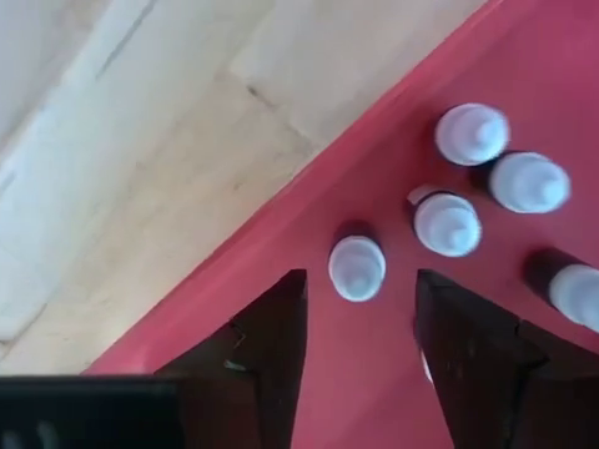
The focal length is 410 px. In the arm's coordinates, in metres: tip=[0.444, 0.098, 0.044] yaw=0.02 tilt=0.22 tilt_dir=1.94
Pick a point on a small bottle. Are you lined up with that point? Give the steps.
Small bottle: at (578, 288)
Where the gripper would land: (369, 285)
Gap right in the picture ≈ 0.062 m
Gap up in the picture ≈ -0.002 m
Picture right, in the arm's axes = (cos(yaw), sin(yaw)) = (cos(0.02), sin(0.02)) = (1.000, 0.020)
Picture up, in the arm's axes = (-sin(yaw), cos(yaw)) = (-0.020, 1.000)
Move = gap right × picture right + gap up × picture up = 0.062 × (1.000, 0.020) + (-0.002) × (-0.020, 1.000) = (0.062, -0.001) m
New position = tip + move = (0.444, 0.098) + (0.062, -0.001) = (0.506, 0.097) m
Distance to move = √(0.062² + (-0.001)²) = 0.062 m
Lined up (within 0.02 m)? 0.062 ≥ 0.02, so no
